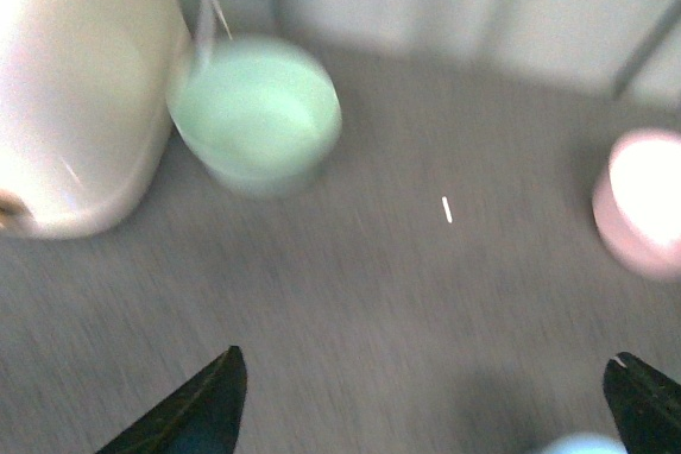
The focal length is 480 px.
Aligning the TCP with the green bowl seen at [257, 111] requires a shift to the left.
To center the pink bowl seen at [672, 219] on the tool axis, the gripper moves 25 centimetres right and 10 centimetres down.
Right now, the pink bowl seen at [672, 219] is 41 centimetres from the gripper tips.
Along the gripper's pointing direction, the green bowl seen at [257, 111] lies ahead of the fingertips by 32 centimetres.
